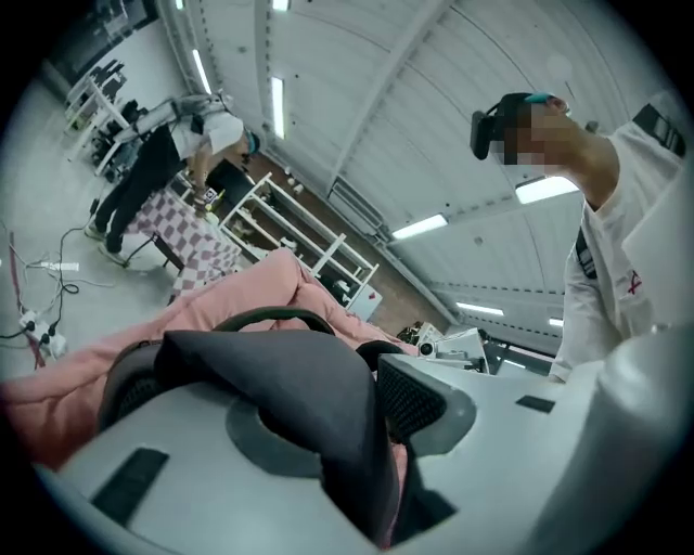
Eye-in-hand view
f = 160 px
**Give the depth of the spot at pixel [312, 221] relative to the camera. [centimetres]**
329.9 centimetres

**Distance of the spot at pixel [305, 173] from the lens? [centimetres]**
363.9 centimetres

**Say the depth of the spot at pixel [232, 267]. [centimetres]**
140.5 centimetres

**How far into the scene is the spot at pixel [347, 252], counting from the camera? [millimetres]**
3522 millimetres

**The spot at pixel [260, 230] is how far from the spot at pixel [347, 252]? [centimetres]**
182.0 centimetres

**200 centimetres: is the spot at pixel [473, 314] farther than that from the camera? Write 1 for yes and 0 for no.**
1

